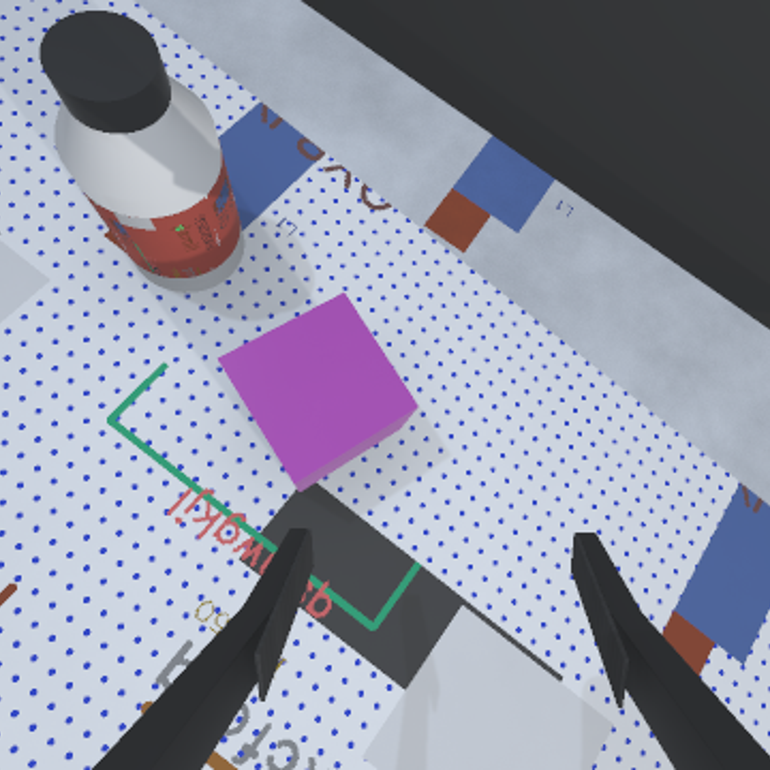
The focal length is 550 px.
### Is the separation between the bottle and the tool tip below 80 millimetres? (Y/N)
N.

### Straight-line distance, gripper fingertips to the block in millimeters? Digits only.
81

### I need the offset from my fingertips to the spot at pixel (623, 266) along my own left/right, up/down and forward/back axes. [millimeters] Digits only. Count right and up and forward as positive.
+97, +53, +184

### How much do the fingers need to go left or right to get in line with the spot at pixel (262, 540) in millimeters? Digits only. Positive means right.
-75

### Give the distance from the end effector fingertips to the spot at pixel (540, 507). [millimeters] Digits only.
125

